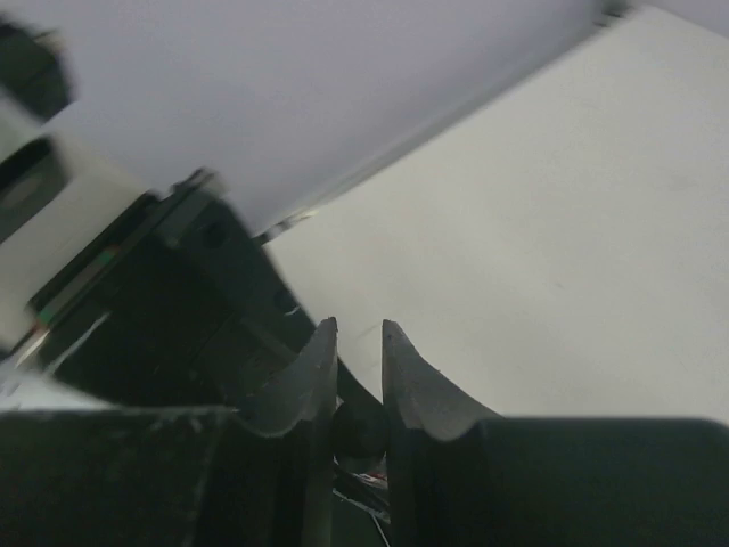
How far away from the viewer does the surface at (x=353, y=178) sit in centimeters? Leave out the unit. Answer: 68.5
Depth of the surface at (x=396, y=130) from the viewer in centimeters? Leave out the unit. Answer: 66.7
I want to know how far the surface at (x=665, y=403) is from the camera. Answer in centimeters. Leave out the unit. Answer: 41.9
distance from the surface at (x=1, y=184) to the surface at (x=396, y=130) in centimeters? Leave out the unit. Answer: 62.3
